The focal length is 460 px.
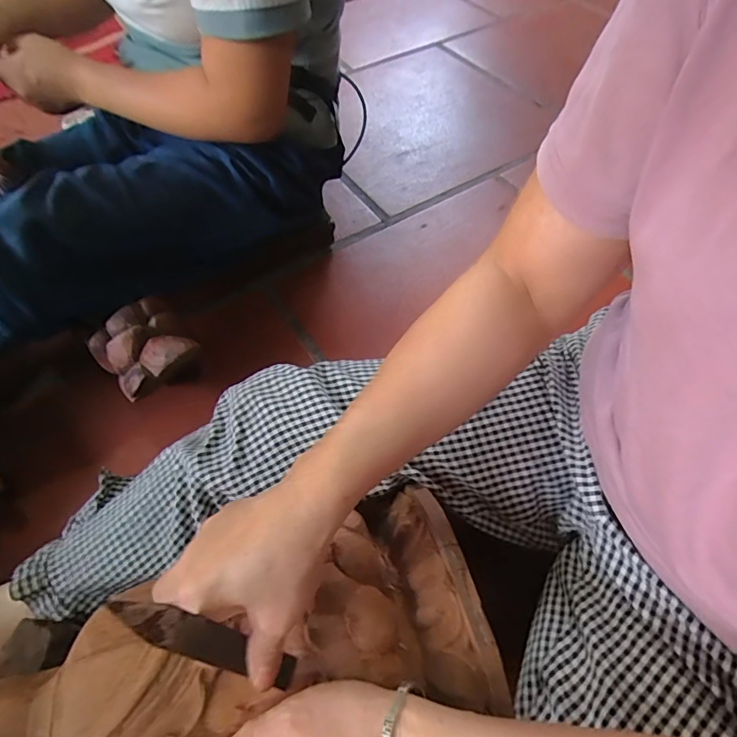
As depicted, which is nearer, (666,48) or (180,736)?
(666,48)

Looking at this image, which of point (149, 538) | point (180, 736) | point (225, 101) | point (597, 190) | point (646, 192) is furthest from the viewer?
point (225, 101)

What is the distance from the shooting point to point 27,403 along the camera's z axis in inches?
25.11

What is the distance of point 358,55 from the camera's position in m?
1.155

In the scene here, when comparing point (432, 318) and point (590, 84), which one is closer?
point (590, 84)

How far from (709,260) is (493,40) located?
1.472 metres

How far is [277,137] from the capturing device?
575 mm

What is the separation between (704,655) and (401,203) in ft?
2.529

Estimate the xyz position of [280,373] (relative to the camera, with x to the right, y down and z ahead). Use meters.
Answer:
(-0.085, 0.004, 0.448)

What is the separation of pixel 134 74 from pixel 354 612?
580mm

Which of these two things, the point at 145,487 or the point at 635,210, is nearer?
the point at 635,210

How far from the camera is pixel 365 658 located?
299 millimetres

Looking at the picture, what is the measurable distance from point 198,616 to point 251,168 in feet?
1.680

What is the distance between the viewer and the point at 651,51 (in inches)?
7.57

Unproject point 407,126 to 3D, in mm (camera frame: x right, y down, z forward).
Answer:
(86, -537, 1018)

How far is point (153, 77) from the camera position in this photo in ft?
1.676

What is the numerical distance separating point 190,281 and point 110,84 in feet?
0.756

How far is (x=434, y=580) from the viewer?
328 mm

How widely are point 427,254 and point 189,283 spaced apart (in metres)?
0.401

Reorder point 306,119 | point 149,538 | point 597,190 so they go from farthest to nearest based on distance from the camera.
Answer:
point 306,119
point 149,538
point 597,190

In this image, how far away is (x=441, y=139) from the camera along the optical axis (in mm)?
1004

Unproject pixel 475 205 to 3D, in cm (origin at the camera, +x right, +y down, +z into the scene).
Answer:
(20.4, -31.3, 87.7)

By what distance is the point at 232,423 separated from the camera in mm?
437
